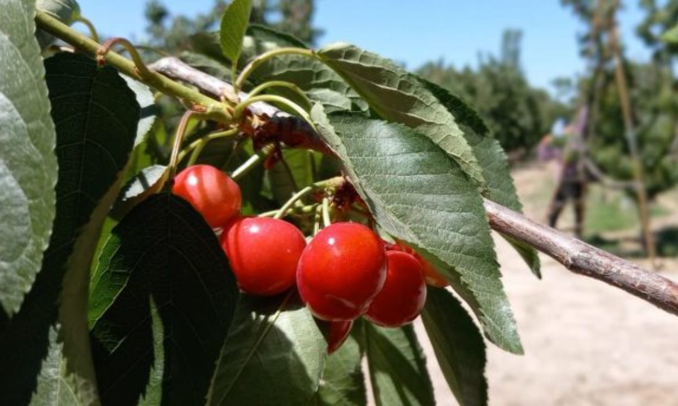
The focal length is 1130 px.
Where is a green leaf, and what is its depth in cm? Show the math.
Pixel: (425, 209)
Endpoints: (317, 105), (521, 351)
Size in pixels = √((521 − 317)² + (351 − 105)²) = 320 px
True size ≈ 7.5 cm
Depth = focal length × true size ÷ size in pixels = 1130 × 7.5 ÷ 320 = 26.5 cm
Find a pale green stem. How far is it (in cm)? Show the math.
Pixel: (131, 68)
Endpoints: (35, 18), (231, 118)
Size in pixels = √((231 − 35)² + (118 − 18)²) = 220 px
True size ≈ 5.7 cm
Depth = focal length × true size ÷ size in pixels = 1130 × 5.7 ÷ 220 = 29.3 cm
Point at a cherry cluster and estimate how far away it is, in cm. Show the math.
Pixel: (312, 264)
Endpoints: (172, 191), (420, 309)
Size in pixels = √((420 − 172)² + (309 − 191)²) = 275 px
True size ≈ 6.9 cm
Depth = focal length × true size ÷ size in pixels = 1130 × 6.9 ÷ 275 = 28.4 cm
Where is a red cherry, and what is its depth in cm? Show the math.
Pixel: (342, 271)
Endpoints: (320, 318), (363, 225)
Size in pixels = √((363 − 320)² + (318 − 225)²) = 102 px
True size ≈ 2.5 cm
Depth = focal length × true size ÷ size in pixels = 1130 × 2.5 ÷ 102 = 27.7 cm
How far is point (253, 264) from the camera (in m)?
0.28
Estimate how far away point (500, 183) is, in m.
0.33
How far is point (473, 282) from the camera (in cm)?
25.8
